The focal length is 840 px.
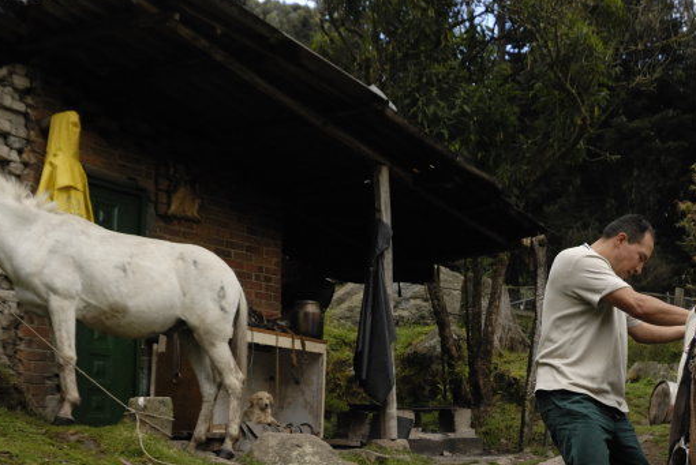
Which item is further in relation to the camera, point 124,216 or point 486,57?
point 486,57

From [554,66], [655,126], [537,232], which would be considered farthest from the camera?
[655,126]

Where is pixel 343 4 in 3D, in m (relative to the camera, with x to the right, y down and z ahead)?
(-0.04, -3.56, 13.53)

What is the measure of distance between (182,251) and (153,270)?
1.16 ft

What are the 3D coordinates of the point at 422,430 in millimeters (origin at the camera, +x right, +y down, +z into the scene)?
(1025, 2720, 11365)

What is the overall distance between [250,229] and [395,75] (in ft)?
15.5

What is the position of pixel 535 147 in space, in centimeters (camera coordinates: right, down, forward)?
(322, -145, 1425)

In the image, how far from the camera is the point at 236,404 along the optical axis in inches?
270

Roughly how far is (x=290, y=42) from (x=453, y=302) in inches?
547

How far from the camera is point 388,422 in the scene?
8.48m

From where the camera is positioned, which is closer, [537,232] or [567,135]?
[537,232]

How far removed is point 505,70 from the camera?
45.7 ft

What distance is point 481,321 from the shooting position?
13522mm

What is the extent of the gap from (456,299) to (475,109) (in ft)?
27.3

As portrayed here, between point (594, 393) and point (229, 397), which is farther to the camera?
point (229, 397)

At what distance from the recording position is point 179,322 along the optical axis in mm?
6986

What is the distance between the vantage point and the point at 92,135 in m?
8.39

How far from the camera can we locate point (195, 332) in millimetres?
6930

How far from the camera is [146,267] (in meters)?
6.73

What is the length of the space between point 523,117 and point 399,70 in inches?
135

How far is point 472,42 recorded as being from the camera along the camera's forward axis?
13.9 m

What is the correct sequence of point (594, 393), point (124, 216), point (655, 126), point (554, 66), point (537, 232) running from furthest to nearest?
point (655, 126) > point (554, 66) > point (537, 232) > point (124, 216) > point (594, 393)

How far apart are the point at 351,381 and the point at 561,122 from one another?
5482 millimetres
